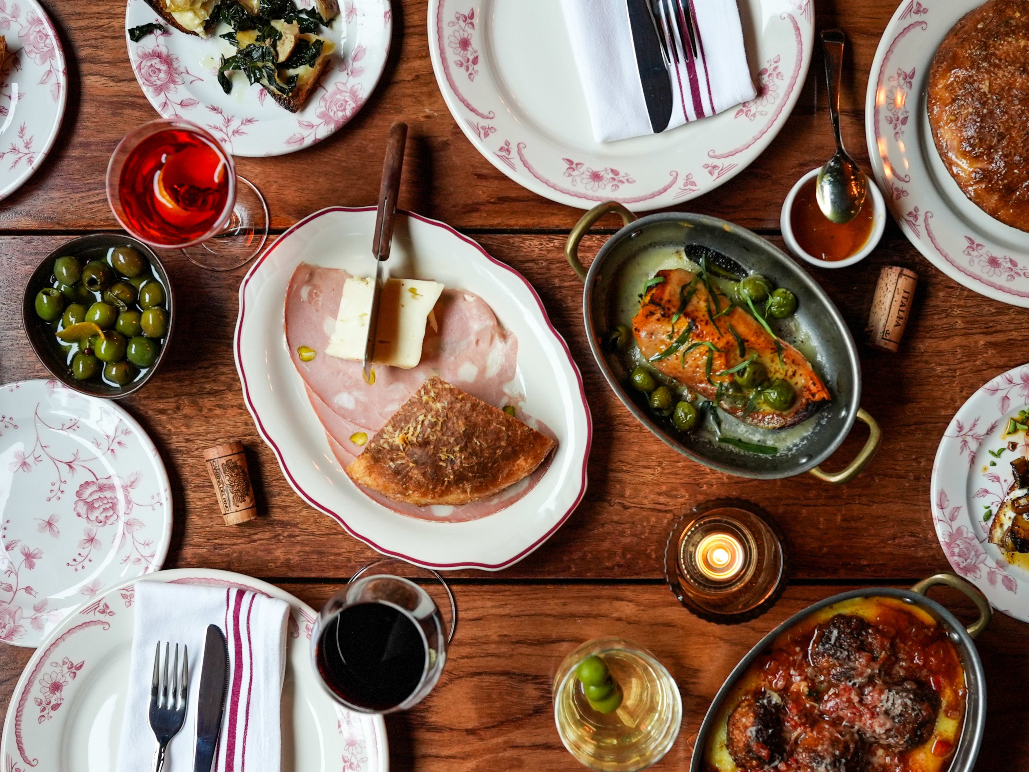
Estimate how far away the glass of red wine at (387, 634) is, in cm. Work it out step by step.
Edge pixels: (379, 574), (379, 713)
Actual span ≈ 8.0 cm
Span in the image = 713 - 574 = 139 px
Focal length ≈ 1350 px
Depth = focal length * actual span / span in the image = 1350 * 8.0 / 139 = 77.7 cm
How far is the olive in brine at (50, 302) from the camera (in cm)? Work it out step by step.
Edge pixels: (50, 287), (50, 322)
Actual span ≈ 2.1 cm
Span in the image = 322 - 287 = 35 px
Depth = focal length * actual span / span in the image = 1350 * 2.1 / 35 = 81.0 cm
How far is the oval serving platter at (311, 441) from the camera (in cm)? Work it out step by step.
Edge pixels: (413, 213), (413, 562)
Actual span ≈ 21.3 cm
Span in the image = 562 - 213 = 349 px
Depth = focal length * actual span / span in the image = 1350 * 21.3 / 349 = 82.4 cm
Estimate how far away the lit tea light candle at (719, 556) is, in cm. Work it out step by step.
Edge pixels: (694, 556), (745, 556)
Actual span ≈ 3.1 cm
Span in the image = 745 - 694 = 51 px
Depth = focal length * actual span / span in the image = 1350 * 3.1 / 51 = 82.1 cm
